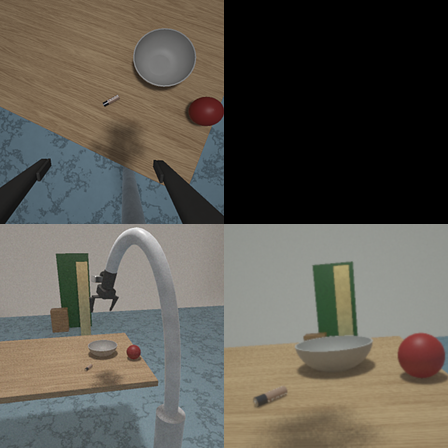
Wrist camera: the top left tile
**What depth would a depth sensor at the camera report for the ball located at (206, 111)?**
30.9 cm

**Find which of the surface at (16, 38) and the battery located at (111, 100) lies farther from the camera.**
The surface at (16, 38)

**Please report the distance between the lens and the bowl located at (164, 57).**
39.9 cm

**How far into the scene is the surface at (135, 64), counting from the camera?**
35.5 cm

